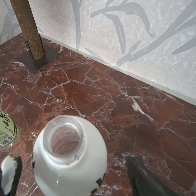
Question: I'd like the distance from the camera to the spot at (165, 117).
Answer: 352 mm

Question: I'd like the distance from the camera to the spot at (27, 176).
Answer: 220 mm

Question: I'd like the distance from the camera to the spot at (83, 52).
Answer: 512 mm

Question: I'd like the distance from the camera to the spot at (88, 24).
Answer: 419 mm

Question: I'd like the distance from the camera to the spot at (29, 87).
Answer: 348 mm

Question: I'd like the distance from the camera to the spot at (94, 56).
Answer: 496 mm

